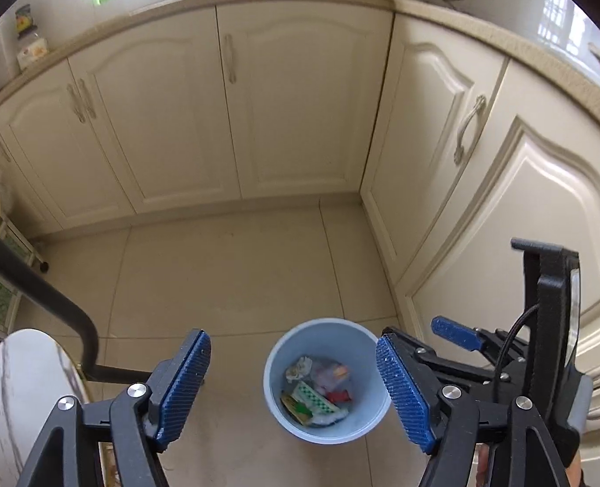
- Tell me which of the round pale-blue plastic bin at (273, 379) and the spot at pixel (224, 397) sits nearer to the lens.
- The round pale-blue plastic bin at (273, 379).
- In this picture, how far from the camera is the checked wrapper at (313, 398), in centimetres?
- Approximately 58.0 cm.
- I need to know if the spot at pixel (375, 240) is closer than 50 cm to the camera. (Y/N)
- N.
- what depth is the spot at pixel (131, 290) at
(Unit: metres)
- Approximately 0.809 m.
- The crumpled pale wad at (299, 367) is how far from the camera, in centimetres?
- Approximately 59.5 cm.
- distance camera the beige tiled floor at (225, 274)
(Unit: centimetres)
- Approximately 86.0 cm.
